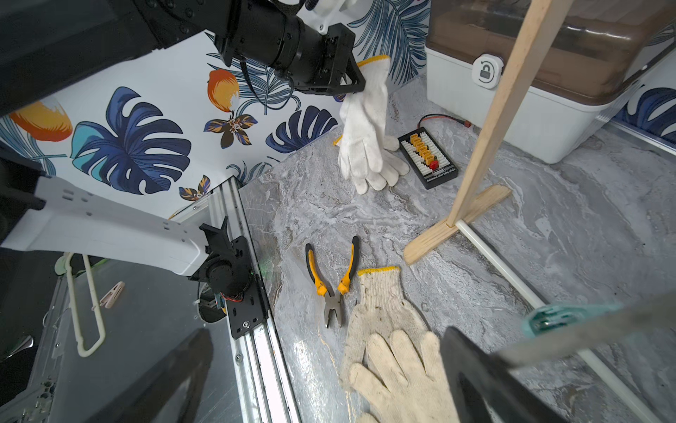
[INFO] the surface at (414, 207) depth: 47.9 centimetres
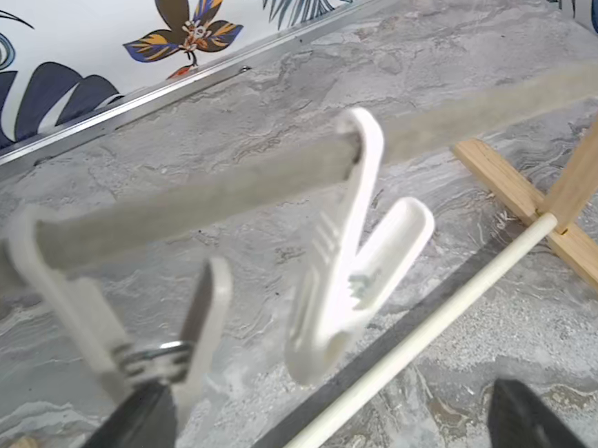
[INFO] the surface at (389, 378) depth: 34.7 centimetres
